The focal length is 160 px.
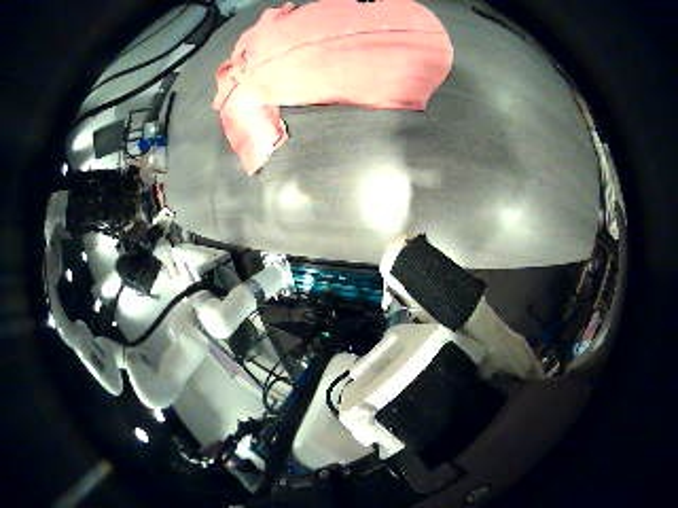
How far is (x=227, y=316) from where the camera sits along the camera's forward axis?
35.0 centimetres

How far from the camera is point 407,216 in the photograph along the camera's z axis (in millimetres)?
265

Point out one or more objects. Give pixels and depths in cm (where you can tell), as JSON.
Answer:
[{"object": "table", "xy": [382, 191], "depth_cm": 26.7}, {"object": "garment", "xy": [340, 60]}]

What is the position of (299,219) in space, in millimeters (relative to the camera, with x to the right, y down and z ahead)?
(-77, -71, 360)

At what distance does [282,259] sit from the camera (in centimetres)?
55.1

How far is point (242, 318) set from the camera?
393 millimetres

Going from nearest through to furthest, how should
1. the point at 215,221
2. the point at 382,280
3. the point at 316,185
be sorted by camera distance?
the point at 316,185 → the point at 382,280 → the point at 215,221

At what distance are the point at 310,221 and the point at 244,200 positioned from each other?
0.751 ft

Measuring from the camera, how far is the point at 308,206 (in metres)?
0.34

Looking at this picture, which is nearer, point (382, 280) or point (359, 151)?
point (359, 151)

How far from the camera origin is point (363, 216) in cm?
29.9

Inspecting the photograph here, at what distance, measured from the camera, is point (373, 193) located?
0.900ft

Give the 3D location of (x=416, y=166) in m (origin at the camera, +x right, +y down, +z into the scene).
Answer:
(0.138, -0.139, 0.227)

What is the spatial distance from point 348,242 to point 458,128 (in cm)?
29.7

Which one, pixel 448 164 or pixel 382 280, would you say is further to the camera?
pixel 382 280

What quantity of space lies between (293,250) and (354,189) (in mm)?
219

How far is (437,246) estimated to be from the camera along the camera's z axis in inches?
10.24

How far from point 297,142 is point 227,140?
0.27 metres
